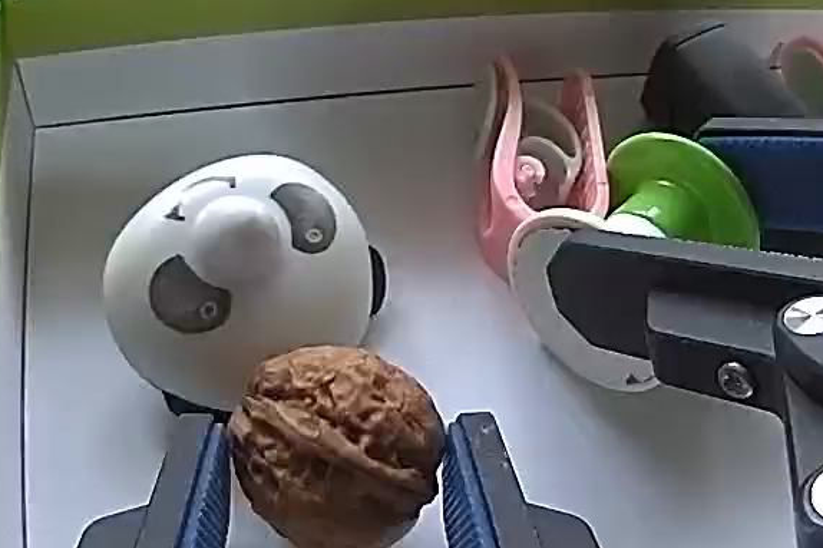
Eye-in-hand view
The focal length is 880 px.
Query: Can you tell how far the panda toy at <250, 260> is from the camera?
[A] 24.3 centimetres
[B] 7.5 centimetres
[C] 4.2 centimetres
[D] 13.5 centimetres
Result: D
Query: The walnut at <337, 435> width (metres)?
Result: 0.028 metres
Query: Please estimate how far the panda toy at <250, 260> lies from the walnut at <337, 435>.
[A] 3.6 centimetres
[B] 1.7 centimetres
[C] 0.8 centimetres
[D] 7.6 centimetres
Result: A
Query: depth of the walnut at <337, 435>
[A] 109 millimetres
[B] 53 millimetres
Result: A
